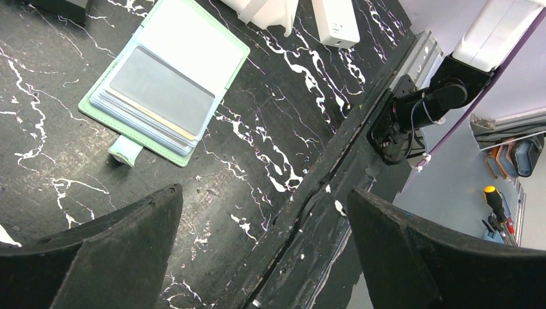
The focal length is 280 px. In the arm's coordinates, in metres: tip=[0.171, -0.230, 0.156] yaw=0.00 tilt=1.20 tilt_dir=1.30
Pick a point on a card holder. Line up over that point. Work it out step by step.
Card holder: at (164, 84)
Spot straight below the gripper: (180, 205)
Error right in the picture ≈ -0.029 m
Error up in the picture ≈ 0.110 m
Picture right, in the arm's axes = (cos(yaw), sin(yaw)) = (cos(0.00), sin(0.00)) = (1.000, 0.000)
Picture up, in the arm's axes = (-sin(yaw), cos(yaw)) = (0.000, 1.000)
Move = error right × picture right + error up × picture up = -0.029 × (1.000, 0.000) + 0.110 × (0.000, 1.000) = (-0.029, 0.110) m
New position = tip + move = (0.171, -0.230) + (-0.029, 0.110) = (0.142, -0.120) m
Length of the move = √((-0.029)² + 0.110²) = 0.114 m
Lined up before moving (within 0.02 m)? 0.114 ≥ 0.02, so no
